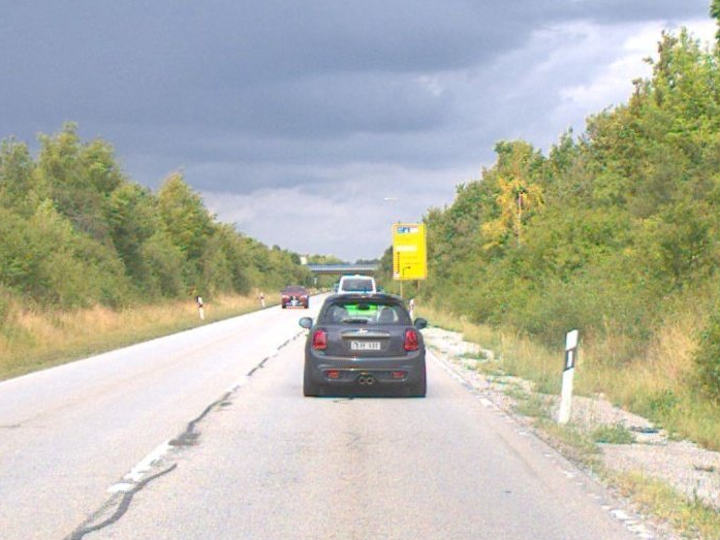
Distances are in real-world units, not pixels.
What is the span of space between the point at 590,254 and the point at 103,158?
36995mm

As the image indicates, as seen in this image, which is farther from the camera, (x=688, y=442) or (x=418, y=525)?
(x=688, y=442)

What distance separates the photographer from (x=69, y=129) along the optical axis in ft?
248

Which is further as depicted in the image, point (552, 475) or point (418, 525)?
point (552, 475)

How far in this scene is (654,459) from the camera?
1577cm

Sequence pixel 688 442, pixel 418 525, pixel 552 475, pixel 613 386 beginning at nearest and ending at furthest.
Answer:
pixel 418 525
pixel 552 475
pixel 688 442
pixel 613 386

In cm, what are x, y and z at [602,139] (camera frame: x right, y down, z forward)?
(777, -397, 5323)

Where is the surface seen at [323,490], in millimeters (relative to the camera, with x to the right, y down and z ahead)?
(-274, 1582, 12546)

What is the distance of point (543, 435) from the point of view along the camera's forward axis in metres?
17.4

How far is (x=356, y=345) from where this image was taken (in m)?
22.5

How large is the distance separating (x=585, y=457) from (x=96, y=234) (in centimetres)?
6034

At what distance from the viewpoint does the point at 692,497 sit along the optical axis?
12603mm

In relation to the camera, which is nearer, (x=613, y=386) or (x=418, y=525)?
(x=418, y=525)

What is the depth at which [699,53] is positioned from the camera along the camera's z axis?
156 ft

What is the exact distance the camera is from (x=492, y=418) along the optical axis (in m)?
19.5

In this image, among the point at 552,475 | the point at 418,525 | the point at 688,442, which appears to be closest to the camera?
the point at 418,525

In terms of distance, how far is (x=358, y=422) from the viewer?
61.3ft

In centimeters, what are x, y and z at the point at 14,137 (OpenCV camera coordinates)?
(-1326, -486, 6433)

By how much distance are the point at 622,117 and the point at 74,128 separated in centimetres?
3056

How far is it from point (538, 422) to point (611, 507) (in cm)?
730

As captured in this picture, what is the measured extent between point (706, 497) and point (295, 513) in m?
3.06

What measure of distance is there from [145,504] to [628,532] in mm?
3462

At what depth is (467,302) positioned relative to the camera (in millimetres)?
76018
